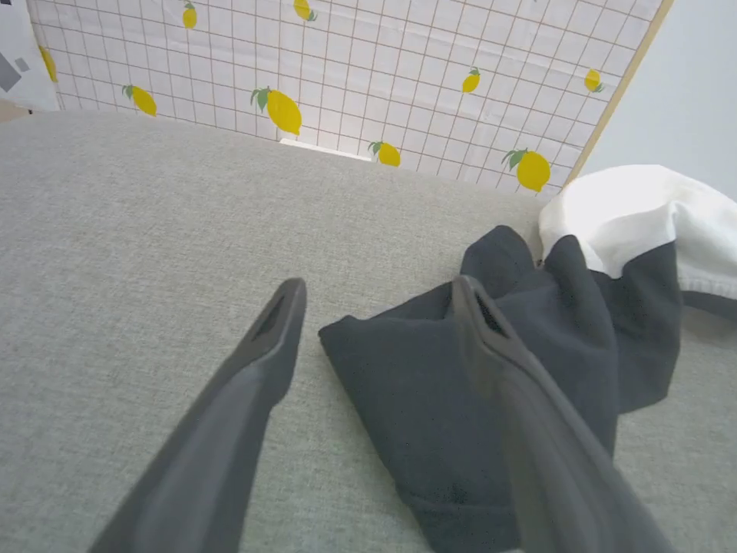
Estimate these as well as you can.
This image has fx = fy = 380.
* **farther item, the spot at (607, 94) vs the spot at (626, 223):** The spot at (607, 94).
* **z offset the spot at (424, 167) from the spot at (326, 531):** 77.9 centimetres.
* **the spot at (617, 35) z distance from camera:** 69.5 centimetres.
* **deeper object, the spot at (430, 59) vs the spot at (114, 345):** The spot at (430, 59).
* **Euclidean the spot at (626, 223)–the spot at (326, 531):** 25.6 centimetres.
